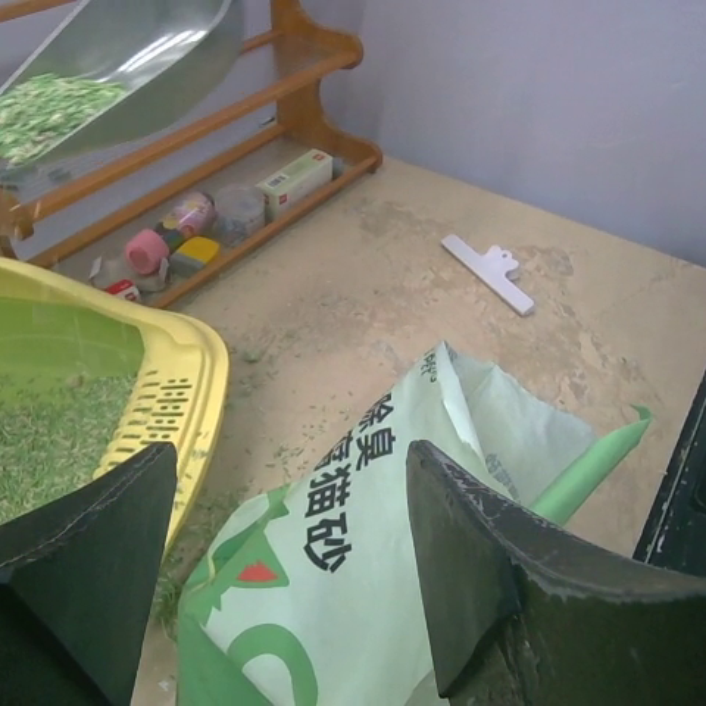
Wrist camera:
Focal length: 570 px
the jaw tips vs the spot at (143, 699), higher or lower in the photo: Higher.
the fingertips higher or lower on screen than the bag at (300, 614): Higher.
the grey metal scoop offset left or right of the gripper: Left 6.4 centimetres.
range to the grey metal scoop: 25.5 centimetres.
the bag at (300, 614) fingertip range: 14.9 centimetres.
